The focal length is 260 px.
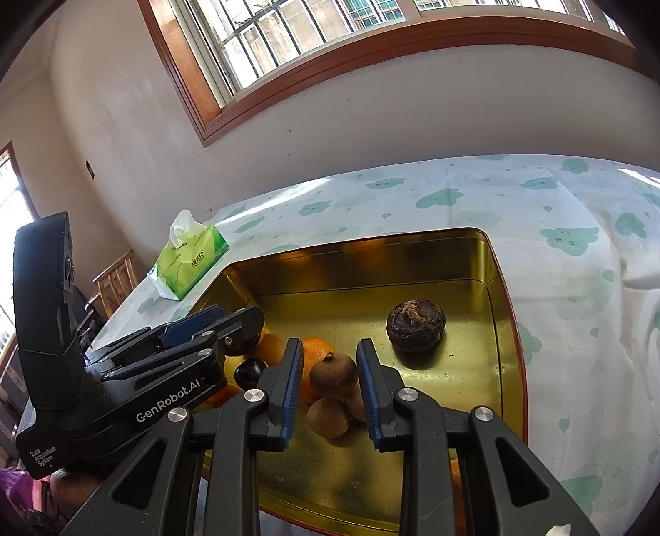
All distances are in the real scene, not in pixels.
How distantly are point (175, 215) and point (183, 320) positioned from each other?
1.274m

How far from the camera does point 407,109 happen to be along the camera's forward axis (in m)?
0.458

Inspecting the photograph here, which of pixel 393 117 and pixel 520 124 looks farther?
pixel 393 117

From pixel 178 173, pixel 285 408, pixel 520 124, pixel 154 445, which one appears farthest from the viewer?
pixel 178 173

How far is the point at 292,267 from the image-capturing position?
224mm

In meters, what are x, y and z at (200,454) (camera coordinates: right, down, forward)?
(-0.042, 0.059, 0.058)

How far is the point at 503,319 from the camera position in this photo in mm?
114

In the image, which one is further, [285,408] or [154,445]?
[285,408]

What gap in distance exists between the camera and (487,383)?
0.115 metres

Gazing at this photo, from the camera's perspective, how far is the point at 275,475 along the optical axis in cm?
11.4

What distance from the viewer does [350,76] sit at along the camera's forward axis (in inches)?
17.93

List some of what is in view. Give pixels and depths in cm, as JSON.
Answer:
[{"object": "brown dried fruit", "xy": [332, 375], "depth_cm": 12.1}, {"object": "dark wrinkled fruit", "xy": [416, 327], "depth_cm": 14.1}]

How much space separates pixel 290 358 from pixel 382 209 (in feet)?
0.884

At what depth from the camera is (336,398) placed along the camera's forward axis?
0.123m

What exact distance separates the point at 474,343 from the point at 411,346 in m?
0.043

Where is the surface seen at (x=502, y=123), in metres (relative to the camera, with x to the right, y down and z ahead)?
(0.350, -0.301, 0.372)

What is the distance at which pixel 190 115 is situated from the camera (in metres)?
0.685

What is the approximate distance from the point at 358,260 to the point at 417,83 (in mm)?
461
